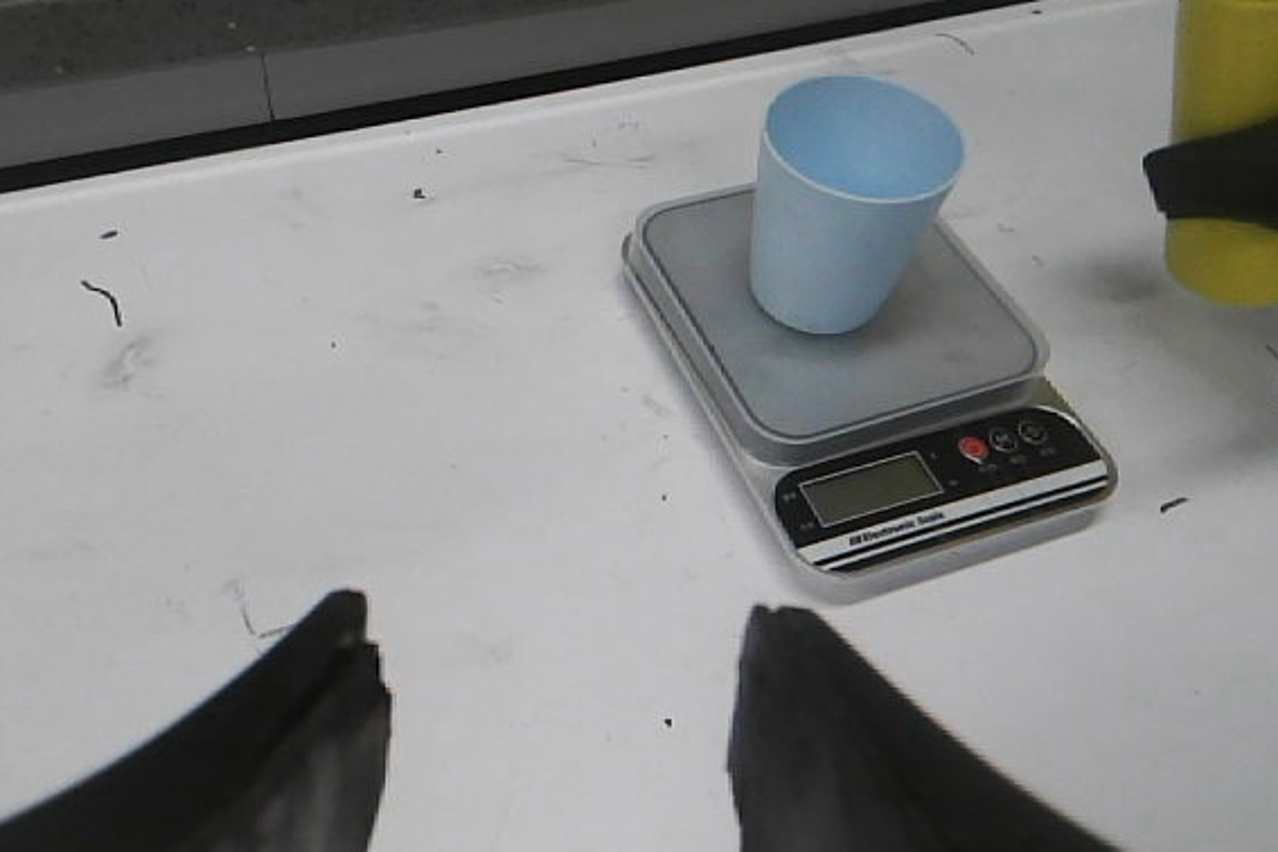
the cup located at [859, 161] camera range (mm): 445
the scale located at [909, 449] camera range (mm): 446
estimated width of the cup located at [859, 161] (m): 0.068
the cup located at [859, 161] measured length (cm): 10.1
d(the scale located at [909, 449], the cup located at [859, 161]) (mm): 118
